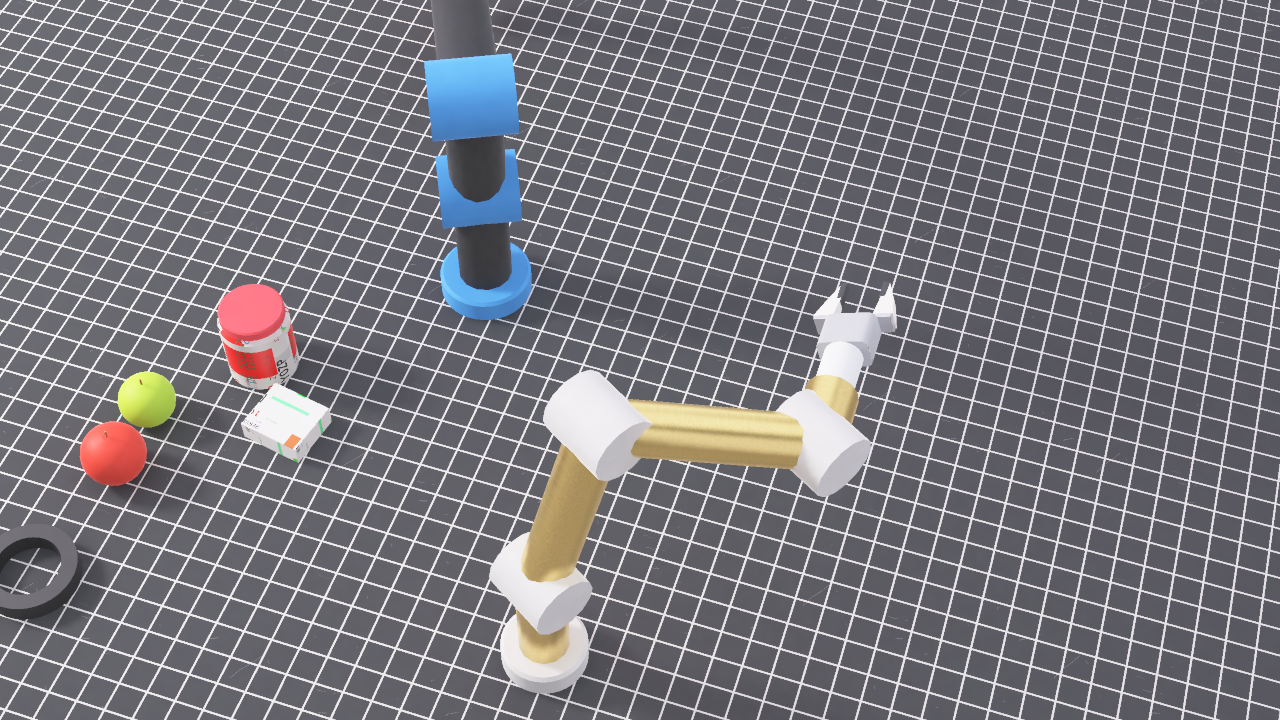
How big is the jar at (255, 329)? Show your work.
True size ≈ 13.1 cm
Endpoints: (244, 285), (270, 387)
Apparent size = √((270 - 244)² + (387 - 285)²) = 105 px
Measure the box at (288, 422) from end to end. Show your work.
True size ≈ 8.7 cm
Endpoints: (255, 406), (317, 437)
Apparent size = √((317 - 255)² + (437 - 406)²) = 69 px
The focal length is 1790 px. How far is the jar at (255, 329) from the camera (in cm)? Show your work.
Depth = focal length · true size / apparent size = 1790 · 13.1 / 105 = 223.3 cm
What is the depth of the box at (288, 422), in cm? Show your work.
Depth = focal length · true size / apparent size = 1790 · 8.7 / 69 = 225.7 cm
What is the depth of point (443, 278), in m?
2.295
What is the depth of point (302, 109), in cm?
252.3
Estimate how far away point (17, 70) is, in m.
2.562
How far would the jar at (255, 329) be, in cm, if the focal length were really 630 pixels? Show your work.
Depth = focal length · true size / apparent size = 630 · 13.1 / 105 = 78.6 cm
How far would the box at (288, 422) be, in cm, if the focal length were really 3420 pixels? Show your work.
Depth = focal length · true size / apparent size = 3420 · 8.7 / 69 = 431.2 cm
